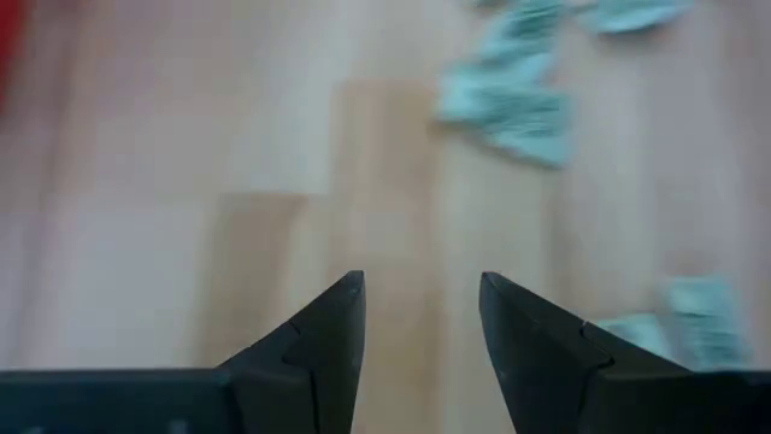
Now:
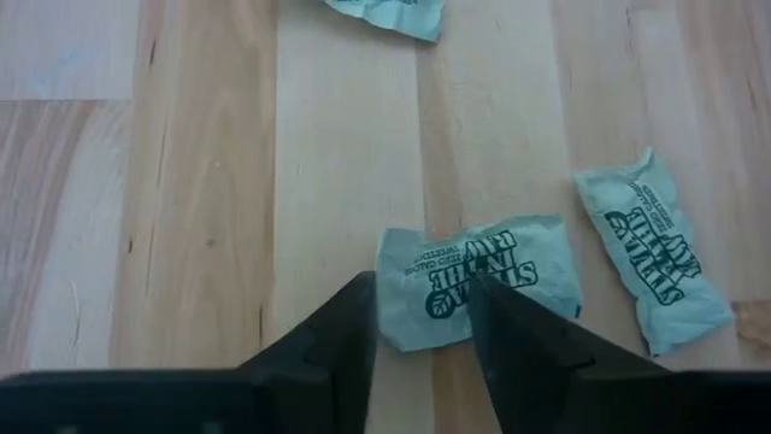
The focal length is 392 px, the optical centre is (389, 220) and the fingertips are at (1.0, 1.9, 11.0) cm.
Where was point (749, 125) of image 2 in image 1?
out of view
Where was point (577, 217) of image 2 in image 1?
[661, 314]
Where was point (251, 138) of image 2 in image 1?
[421, 234]
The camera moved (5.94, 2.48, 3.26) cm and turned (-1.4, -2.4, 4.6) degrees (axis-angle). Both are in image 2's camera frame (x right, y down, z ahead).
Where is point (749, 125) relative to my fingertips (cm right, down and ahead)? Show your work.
In image 1: out of view, so can't triangulate
Estimated depth ≈ 12.4 cm
Right of the camera ≈ 11.6 cm
Down from the camera ≈ -3.0 cm
Offset = (right, down, depth) - fingertips = (11.6, -3.0, 12.4) - (1.0, 1.9, 11.0) = (10.6, -4.9, 1.4) cm
Would closing now pinch that exact spot? no
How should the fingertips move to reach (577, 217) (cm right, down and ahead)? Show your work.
In image 1: (661, 314)
Lens distortion: small
Corrected for the turn = (661, 314) rotated by (1.4, 2.4, -4.6) degrees = (691, 283)
Shift in x = 691 - 577 = 114 px
Pixels from centre = 691 - 389 = 302 px
Depth = (focal length · move right - pixels from centre · move ahead) / shift = (392 · 5.94 - 302 · 3.26) / 114 = (2328.48 - 984.52) / 114 = 1343.96 / 114 = 11.8 cm
Right of the camera = (x - centre x) · depth / focal length = (577 - 389) · 11.8 / 392 = 5.7 cm
Down from the camera = (y - centre y) · depth / focal length = (217 - 220) · 11.8 / 392 = -0.1 cm
Offset = (right, down, depth) - fingertips = (5.7, -0.1, 11.8) - (1.0, 1.9, 11.0) = (4.7, -2.0, 0.8) cm
Would closing now pinch that exact spot? maybe
